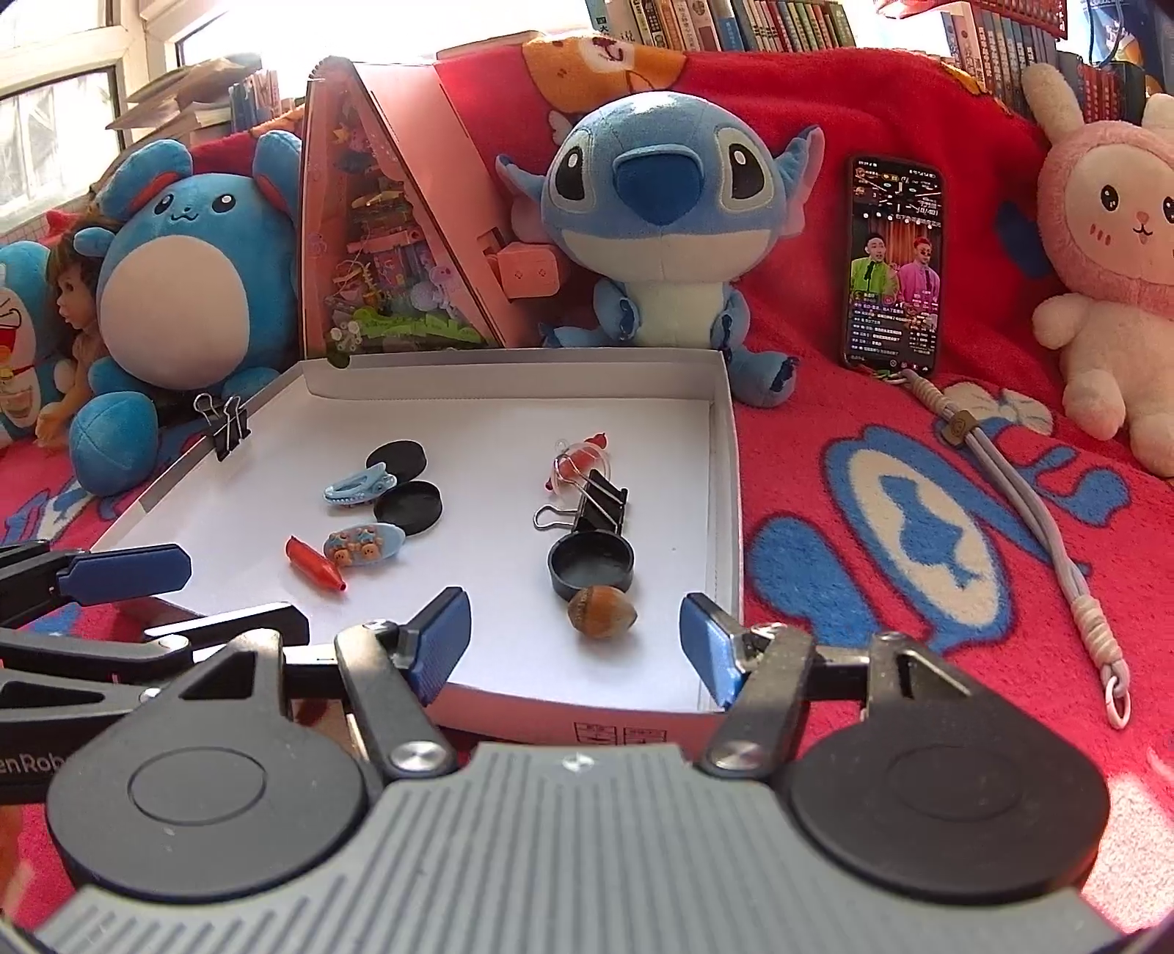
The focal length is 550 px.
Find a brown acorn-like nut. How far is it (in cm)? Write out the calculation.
Location: (596, 610)
Opposite edges: (572, 625), (627, 598)
Size in pixels = √((627 - 572)² + (625 - 598)²) = 61 px
Actual size ≈ 2.1 cm
Distance = focal length × actual size / size in pixels = 550 × 2.1 / 61 = 18.9 cm
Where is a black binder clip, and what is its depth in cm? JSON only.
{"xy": [226, 422], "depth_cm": 28.6}
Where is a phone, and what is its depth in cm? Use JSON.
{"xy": [899, 210], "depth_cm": 31.0}
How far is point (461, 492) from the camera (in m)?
0.266
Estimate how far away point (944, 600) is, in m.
0.180
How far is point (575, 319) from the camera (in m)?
0.344
